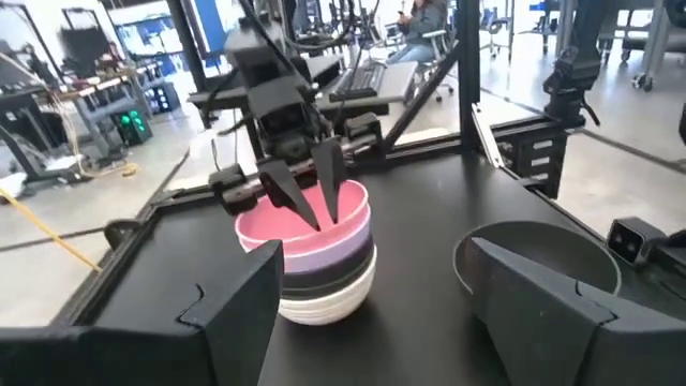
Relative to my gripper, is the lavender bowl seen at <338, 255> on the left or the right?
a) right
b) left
b) left
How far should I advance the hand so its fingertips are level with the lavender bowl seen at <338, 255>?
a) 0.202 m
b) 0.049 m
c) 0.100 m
a) 0.202 m
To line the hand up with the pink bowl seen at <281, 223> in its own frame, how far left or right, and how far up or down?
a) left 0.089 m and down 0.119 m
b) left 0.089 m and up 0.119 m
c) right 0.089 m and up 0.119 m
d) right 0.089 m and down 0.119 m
a) left 0.089 m and down 0.119 m
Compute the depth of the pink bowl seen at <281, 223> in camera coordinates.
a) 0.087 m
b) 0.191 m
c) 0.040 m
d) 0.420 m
d) 0.420 m
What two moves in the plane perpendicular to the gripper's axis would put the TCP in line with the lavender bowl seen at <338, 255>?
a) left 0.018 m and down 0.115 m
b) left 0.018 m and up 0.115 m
a) left 0.018 m and down 0.115 m
